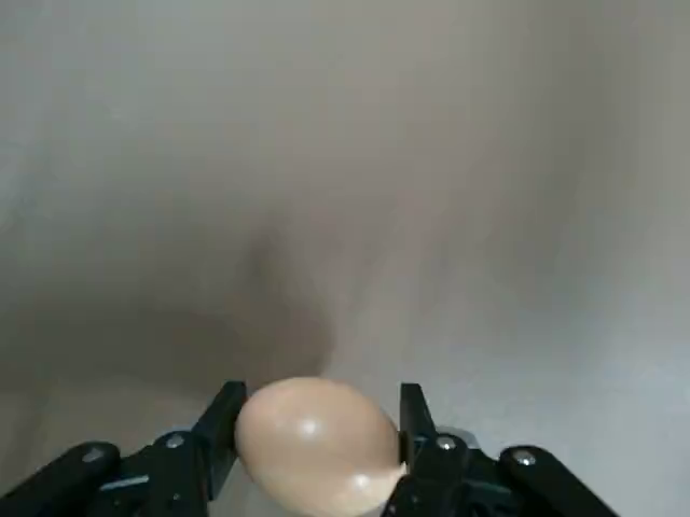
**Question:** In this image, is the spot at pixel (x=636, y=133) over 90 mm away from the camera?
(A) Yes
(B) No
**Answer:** A

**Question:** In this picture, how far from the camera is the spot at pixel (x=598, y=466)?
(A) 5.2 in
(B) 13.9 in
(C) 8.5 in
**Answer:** C

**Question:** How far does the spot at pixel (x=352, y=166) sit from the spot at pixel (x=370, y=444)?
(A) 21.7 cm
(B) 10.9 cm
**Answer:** B

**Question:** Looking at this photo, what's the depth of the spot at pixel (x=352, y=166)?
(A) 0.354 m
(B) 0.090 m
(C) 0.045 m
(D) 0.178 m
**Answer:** D

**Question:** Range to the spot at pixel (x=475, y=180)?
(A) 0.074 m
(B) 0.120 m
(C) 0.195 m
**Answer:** C

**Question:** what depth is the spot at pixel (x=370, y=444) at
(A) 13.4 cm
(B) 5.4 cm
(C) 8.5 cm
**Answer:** A

